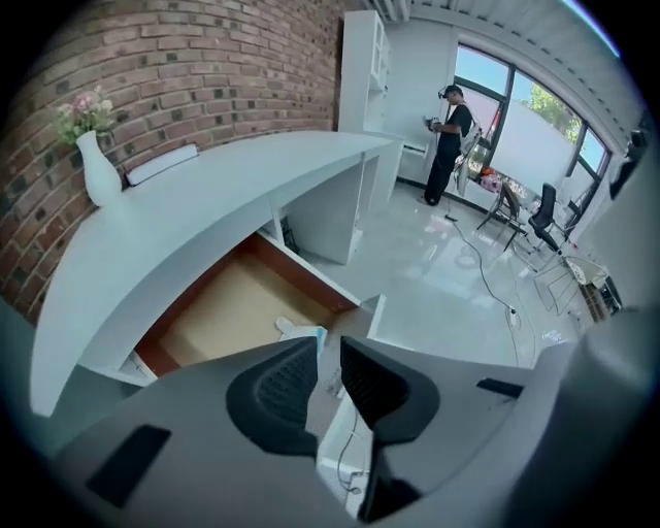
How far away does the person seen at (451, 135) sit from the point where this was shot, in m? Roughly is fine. 1.4 m
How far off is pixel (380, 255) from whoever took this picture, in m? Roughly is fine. 1.2 m
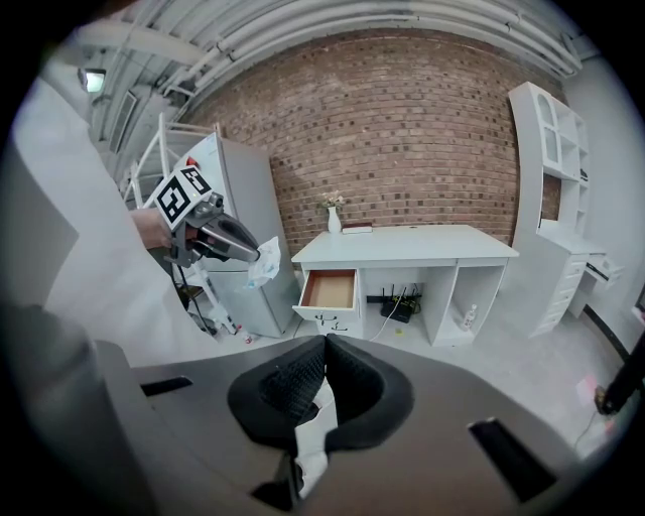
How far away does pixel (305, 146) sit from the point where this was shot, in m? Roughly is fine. 1.2 m
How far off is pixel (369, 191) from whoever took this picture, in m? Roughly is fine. 1.2 m
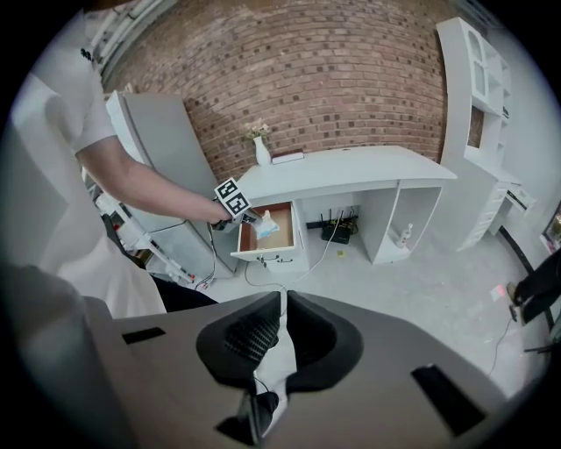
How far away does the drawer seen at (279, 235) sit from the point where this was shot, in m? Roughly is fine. 0.8 m
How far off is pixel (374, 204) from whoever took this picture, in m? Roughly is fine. 0.8 m
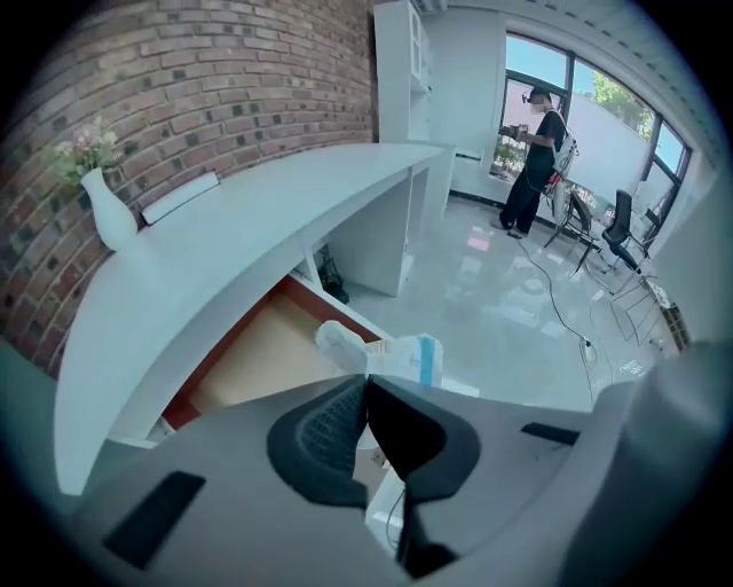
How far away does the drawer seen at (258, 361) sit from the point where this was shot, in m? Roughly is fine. 0.3 m
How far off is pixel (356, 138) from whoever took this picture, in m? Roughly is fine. 1.1 m
